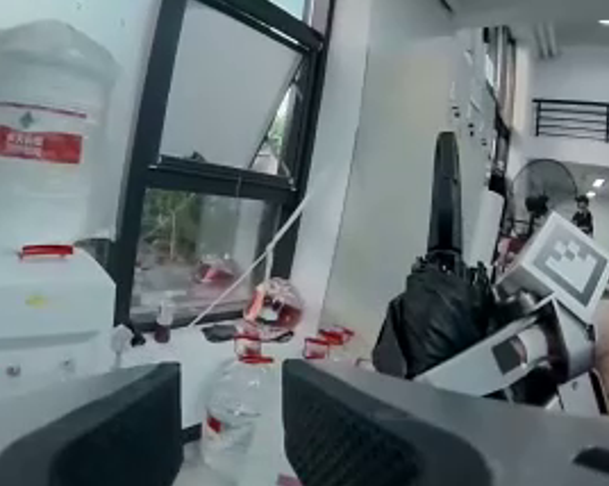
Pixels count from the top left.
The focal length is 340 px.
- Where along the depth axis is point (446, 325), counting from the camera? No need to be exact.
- 23 centimeters
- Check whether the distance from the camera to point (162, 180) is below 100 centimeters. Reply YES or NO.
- NO
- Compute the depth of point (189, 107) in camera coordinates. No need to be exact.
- 133 centimeters
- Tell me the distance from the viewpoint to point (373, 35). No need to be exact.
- 161 centimeters
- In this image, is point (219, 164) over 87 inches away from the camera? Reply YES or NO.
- NO
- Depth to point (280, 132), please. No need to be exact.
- 180 centimeters
